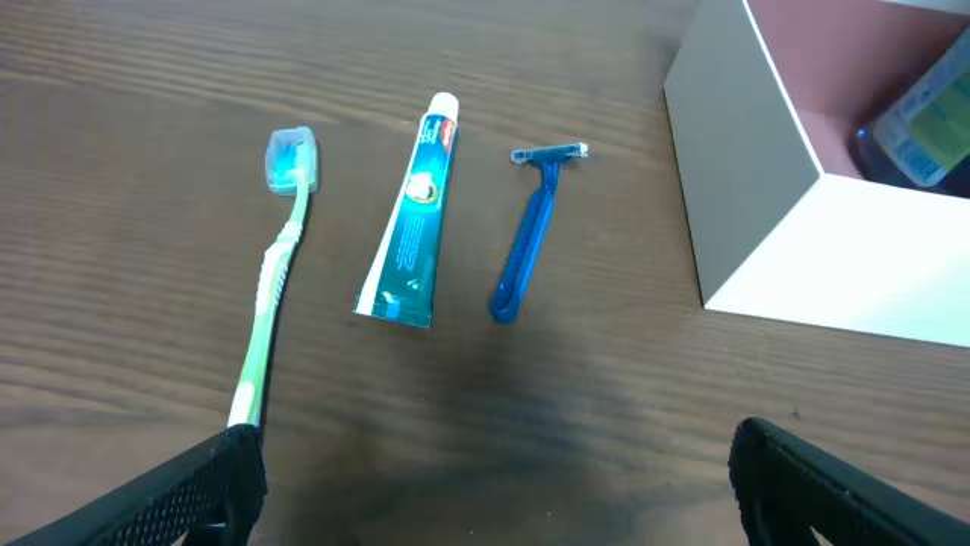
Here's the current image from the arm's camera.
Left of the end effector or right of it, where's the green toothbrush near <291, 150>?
Left.
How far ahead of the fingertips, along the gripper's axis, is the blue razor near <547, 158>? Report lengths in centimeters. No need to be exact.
22 centimeters.
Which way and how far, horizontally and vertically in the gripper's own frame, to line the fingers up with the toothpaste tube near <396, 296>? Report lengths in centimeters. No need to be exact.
Left: 4 centimeters, down: 3 centimeters.
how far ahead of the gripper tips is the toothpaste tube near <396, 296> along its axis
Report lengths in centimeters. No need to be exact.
12 centimeters.
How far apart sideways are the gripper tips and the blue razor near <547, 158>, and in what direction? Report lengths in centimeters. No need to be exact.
Right: 4 centimeters.
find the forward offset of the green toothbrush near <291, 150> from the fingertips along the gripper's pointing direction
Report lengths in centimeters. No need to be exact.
19 centimeters.
